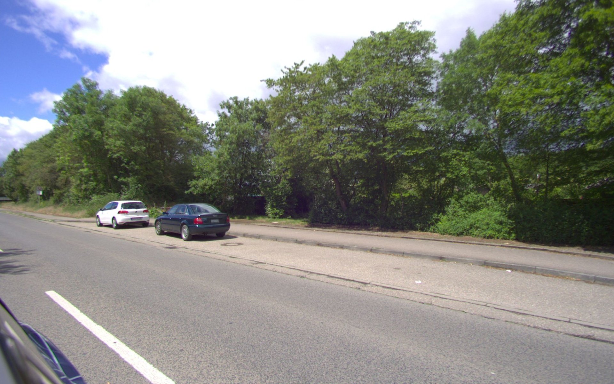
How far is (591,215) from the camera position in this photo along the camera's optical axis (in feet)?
43.1

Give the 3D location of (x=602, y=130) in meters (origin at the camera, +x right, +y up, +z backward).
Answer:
(11.53, 2.27, -12.26)

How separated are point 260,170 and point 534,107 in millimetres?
21260

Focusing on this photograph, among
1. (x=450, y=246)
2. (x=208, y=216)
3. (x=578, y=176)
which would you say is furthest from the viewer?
(x=578, y=176)

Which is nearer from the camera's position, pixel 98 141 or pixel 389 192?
pixel 389 192

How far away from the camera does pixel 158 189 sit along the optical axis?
29270 mm

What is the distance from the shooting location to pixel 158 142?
32997 millimetres

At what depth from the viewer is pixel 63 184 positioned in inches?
1373

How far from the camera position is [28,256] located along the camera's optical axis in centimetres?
813

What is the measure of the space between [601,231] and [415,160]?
8.57m

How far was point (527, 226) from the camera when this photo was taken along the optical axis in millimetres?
14405

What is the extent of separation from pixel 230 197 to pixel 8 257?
1042 inches

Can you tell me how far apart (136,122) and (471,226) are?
82.7 ft

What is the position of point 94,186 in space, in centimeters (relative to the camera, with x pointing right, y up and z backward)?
(-1836, 43, -2822)

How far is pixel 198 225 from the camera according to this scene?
1184cm

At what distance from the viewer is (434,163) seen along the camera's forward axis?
18.6 m

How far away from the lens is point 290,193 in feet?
92.7

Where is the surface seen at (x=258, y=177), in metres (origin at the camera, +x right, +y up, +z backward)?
(-3.87, 1.19, -28.37)

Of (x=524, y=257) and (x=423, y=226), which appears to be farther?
(x=423, y=226)

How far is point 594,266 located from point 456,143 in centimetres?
1185

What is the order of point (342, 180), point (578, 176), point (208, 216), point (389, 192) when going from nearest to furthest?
1. point (208, 216)
2. point (578, 176)
3. point (389, 192)
4. point (342, 180)

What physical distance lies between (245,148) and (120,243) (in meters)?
22.3

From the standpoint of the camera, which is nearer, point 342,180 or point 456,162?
point 456,162
